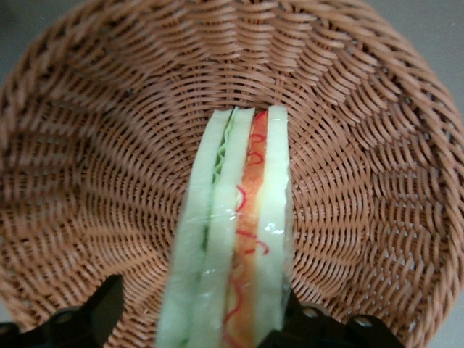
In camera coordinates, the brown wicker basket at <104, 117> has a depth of 19.2cm.
